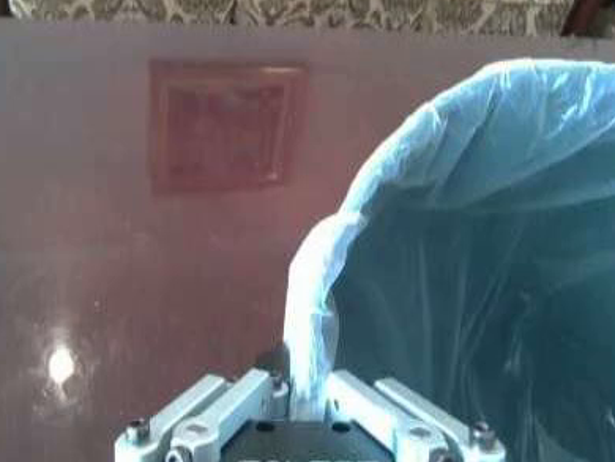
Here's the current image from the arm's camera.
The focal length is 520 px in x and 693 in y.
Question: Quick one: depth of pixel [218, 289]?
[A] 56 centimeters
[B] 30 centimeters
[C] 9 centimeters
[D] 16 centimeters
Answer: [A] 56 centimeters

Question: I want to know how far pixel [541, 8] is from the camera.
[A] 101 centimeters
[B] 245 centimeters
[C] 382 centimeters
[D] 157 centimeters
Answer: [D] 157 centimeters

Question: Next: depth of pixel [529, 5] minus depth of pixel [90, 171].
[A] 24 centimeters
[B] 48 centimeters
[C] 181 centimeters
[D] 93 centimeters
Answer: [D] 93 centimeters

Question: If you measured from the camera, would pixel [52, 355] or pixel [125, 35] be closer?
[A] pixel [125, 35]
[B] pixel [52, 355]
Answer: [B] pixel [52, 355]

Question: Please tell me the depth of pixel [100, 70] as seen from the camera.
[A] 47 centimeters
[B] 74 centimeters
Answer: [B] 74 centimeters

